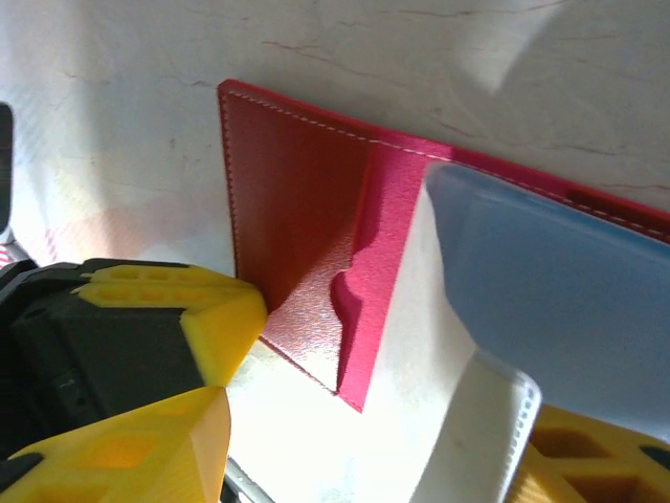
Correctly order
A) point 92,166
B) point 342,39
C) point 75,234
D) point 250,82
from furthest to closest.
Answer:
1. point 75,234
2. point 92,166
3. point 250,82
4. point 342,39

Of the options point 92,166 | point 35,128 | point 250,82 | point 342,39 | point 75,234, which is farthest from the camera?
point 75,234

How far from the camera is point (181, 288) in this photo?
148 mm

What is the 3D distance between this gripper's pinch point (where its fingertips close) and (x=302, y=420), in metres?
0.11

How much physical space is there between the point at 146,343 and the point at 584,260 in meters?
0.12

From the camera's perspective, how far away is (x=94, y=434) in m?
0.07

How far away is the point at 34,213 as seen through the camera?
13.57 inches

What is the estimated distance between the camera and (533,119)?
83 mm

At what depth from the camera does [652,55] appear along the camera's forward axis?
6.8 centimetres

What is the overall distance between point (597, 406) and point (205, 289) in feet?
0.40

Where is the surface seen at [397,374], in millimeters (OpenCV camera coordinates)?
(22, 39, 133)

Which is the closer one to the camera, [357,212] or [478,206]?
[478,206]

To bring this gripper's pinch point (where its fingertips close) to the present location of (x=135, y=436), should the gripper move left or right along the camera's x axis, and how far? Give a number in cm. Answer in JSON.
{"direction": "left", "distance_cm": 3.5}

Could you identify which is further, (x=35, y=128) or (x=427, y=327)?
(x=35, y=128)

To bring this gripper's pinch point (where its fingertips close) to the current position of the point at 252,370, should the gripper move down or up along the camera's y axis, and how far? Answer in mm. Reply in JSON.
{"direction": "down", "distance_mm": 22}

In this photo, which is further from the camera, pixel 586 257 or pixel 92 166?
pixel 92 166

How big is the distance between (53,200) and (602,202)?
0.34 meters

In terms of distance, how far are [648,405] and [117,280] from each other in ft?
0.52

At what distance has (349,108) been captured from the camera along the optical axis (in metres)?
0.11

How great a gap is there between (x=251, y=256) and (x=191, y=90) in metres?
0.06

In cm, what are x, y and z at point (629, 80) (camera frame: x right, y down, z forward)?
(5.2, -3.0, 7.1)

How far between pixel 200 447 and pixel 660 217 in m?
0.09

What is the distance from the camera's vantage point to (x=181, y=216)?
188 millimetres

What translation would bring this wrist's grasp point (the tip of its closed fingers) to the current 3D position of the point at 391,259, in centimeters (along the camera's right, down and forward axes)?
(1.6, -3.3, 2.3)

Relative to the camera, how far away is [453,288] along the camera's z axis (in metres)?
0.10

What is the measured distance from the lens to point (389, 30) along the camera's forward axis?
94 millimetres

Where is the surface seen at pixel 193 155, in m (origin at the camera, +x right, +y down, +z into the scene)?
(-0.055, -0.039, 0.164)
